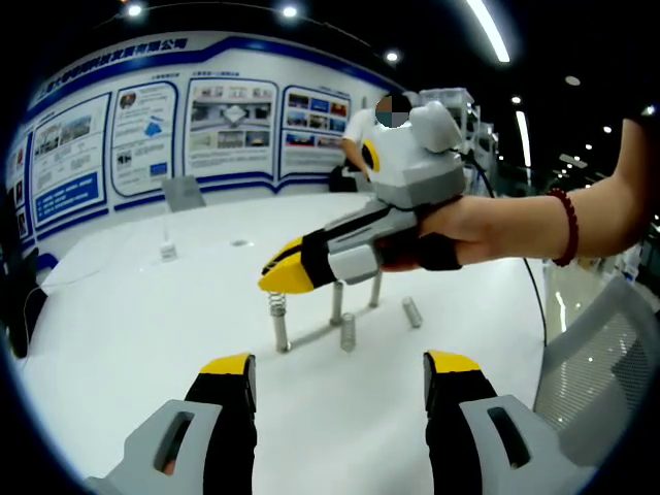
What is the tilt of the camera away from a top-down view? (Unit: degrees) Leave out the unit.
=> 68
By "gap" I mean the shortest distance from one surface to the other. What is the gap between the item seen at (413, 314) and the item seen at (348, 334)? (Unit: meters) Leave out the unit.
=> 0.074
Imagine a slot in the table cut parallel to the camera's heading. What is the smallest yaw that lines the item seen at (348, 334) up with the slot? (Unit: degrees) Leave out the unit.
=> 1
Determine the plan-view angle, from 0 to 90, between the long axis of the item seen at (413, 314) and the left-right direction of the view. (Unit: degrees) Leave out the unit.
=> 88
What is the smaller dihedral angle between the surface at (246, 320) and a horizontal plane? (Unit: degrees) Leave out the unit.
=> 0
